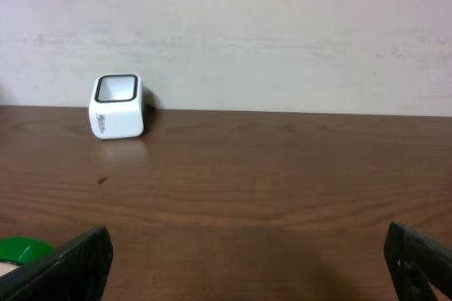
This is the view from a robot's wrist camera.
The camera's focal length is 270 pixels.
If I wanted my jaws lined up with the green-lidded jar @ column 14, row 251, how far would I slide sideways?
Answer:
Left by 17.8 centimeters
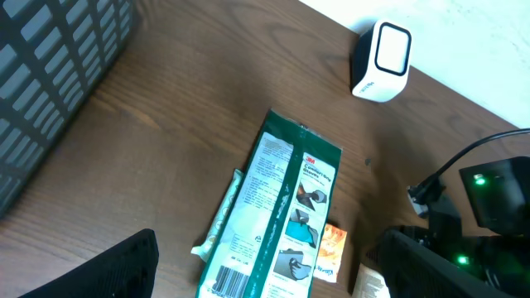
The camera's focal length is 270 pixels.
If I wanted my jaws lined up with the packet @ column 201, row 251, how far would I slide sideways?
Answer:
Left by 8.3 centimeters
